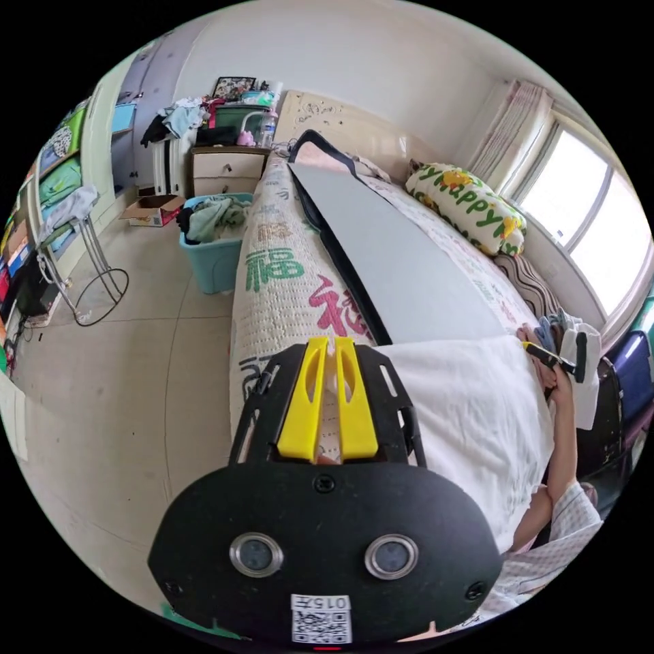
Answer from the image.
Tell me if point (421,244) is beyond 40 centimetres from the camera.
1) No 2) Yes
2)

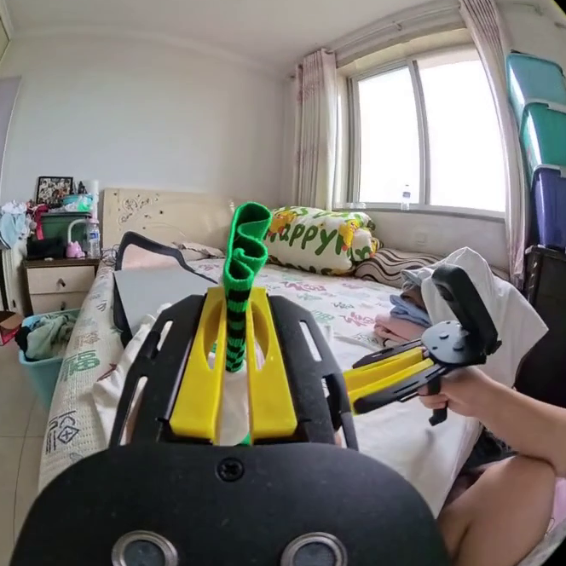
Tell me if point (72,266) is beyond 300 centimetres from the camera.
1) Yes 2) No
2)

